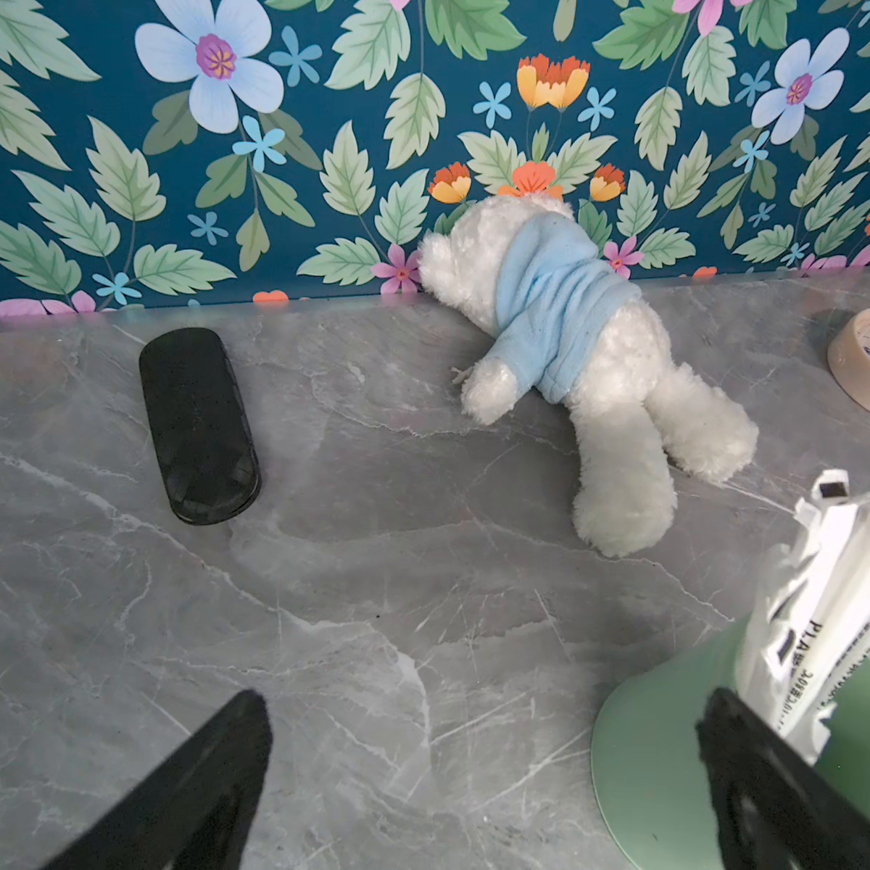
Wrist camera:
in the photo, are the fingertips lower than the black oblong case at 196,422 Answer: yes
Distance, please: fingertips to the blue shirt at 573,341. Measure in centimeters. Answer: 29.4 cm
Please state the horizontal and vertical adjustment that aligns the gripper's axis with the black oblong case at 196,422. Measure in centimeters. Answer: 21.1 cm left and 5.9 cm down
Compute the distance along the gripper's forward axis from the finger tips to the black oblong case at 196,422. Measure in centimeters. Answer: 25.1 cm
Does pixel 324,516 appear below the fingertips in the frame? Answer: no
